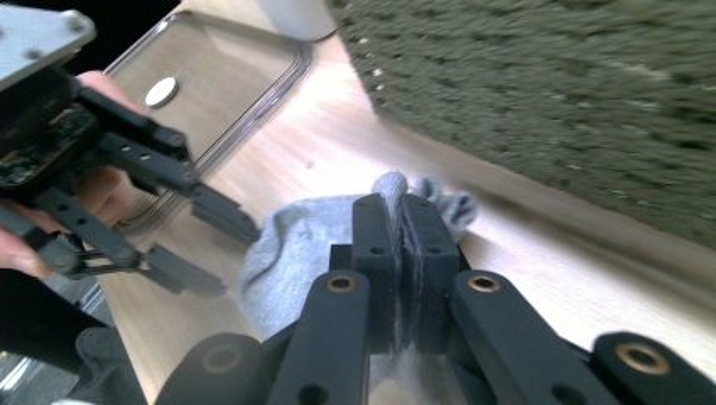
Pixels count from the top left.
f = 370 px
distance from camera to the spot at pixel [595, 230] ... 146 millimetres
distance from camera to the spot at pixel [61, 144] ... 168 millimetres
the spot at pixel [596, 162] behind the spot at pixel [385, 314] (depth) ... 58 millimetres
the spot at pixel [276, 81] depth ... 295 millimetres
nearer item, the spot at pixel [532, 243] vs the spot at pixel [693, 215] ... the spot at pixel [693, 215]
